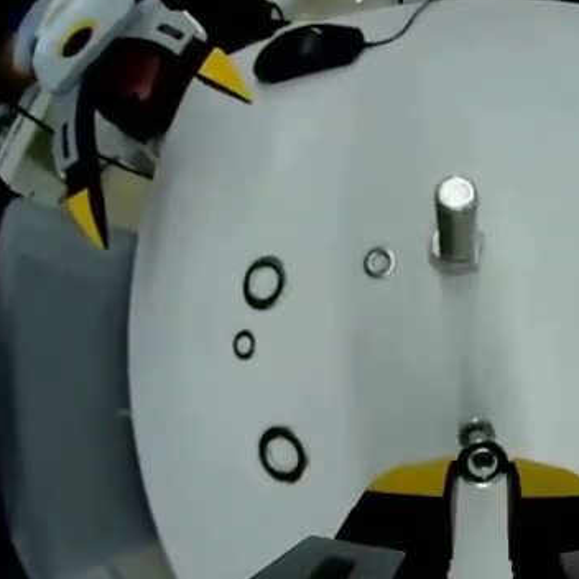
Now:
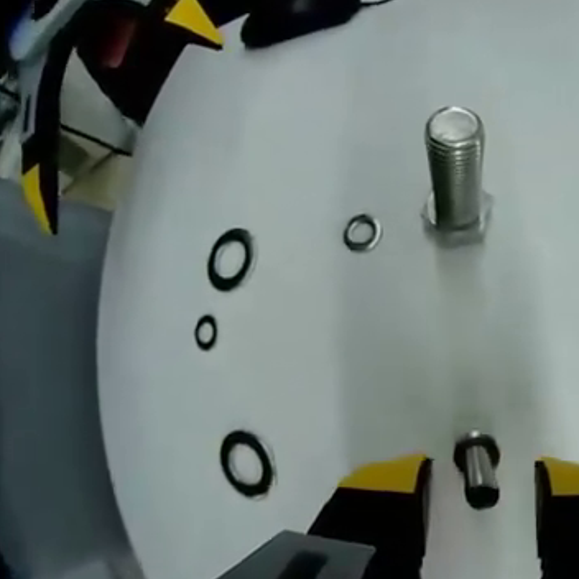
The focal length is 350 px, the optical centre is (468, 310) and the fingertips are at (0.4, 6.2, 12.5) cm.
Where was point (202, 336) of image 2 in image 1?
[241, 348]
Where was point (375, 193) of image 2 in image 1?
[386, 225]
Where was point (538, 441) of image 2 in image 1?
[524, 440]
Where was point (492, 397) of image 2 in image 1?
[487, 404]
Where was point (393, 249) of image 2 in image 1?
[405, 276]
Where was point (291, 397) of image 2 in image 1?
[323, 398]
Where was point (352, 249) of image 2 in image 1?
[371, 276]
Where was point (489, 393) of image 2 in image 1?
[485, 401]
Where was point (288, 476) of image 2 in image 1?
[318, 461]
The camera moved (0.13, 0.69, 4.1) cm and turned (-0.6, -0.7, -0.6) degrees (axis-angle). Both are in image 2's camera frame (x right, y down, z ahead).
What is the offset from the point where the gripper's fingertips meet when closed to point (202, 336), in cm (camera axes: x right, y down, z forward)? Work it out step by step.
Same point in image 1: (241, 348)
Lens distortion: too large to triangulate
Estimated depth ≈ 15.1 cm
Right of the camera ≈ -14.6 cm
Down from the camera ≈ 1.4 cm
From the fingertips = (right, down, depth) - fingertips = (-14.6, 1.4, 15.1) - (0.4, 6.2, 12.5) = (-15.0, -4.8, 2.6) cm
Between the fingers? no
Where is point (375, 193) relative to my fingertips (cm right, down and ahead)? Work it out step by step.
Same point in image 1: (386, 225)
Lens distortion: too large to triangulate
Estimated depth ≈ 16.7 cm
Right of the camera ≈ -4.7 cm
Down from the camera ≈ -6.0 cm
From the fingertips = (right, down, depth) - fingertips = (-4.7, -6.0, 16.7) - (0.4, 6.2, 12.5) = (-5.1, -12.2, 4.2) cm
Between the fingers? no
